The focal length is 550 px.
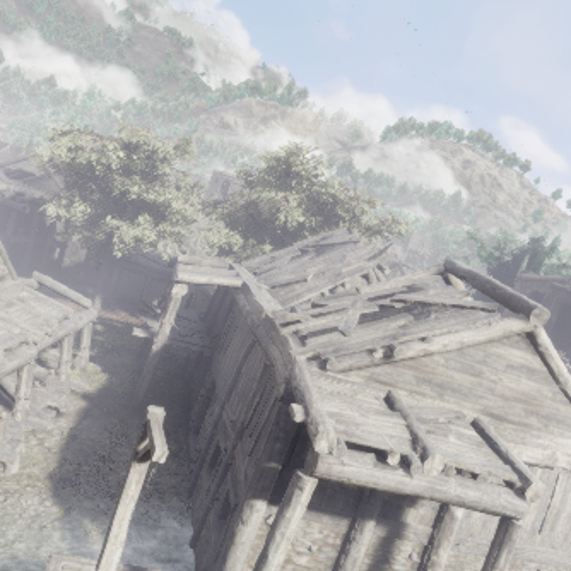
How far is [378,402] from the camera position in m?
11.6

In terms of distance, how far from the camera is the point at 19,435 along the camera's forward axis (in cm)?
1514

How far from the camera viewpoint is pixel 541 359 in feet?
41.2

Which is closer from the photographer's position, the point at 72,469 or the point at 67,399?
the point at 72,469

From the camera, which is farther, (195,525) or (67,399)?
(67,399)

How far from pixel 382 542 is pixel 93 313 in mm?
14694

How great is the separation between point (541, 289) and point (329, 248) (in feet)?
42.1

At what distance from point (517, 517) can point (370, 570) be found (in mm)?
3796

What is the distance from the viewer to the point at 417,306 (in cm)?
1361

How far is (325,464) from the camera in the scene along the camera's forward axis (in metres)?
9.34

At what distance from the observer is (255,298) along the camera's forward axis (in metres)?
17.7

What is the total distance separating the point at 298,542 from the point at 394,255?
10.6 m

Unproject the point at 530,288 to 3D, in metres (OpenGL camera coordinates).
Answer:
(12.87, -0.24, -29.02)

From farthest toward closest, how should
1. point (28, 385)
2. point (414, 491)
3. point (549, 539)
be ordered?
point (28, 385)
point (549, 539)
point (414, 491)

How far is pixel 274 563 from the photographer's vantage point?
30.6 feet

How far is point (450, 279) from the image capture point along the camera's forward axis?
1674 cm

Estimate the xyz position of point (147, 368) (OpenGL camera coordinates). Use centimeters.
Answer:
(-517, -317, -2027)

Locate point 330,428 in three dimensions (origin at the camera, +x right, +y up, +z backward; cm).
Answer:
(78, -251, -941)

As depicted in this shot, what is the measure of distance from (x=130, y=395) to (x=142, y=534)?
6.82 metres

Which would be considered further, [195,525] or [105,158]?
[105,158]

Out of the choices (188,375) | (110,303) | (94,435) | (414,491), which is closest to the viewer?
(414,491)

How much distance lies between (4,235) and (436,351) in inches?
1333

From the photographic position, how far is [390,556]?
40.9ft
